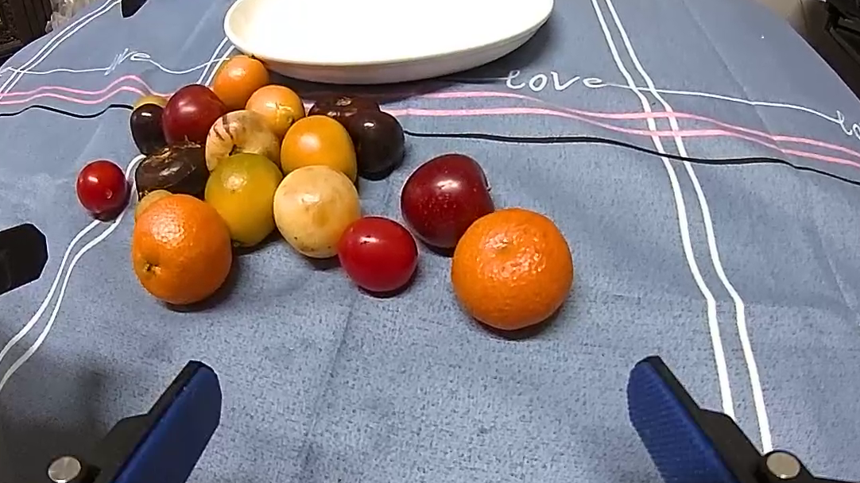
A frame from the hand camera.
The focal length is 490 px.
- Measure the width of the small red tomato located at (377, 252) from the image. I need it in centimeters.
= 3.0
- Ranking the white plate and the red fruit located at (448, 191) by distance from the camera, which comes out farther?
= white plate
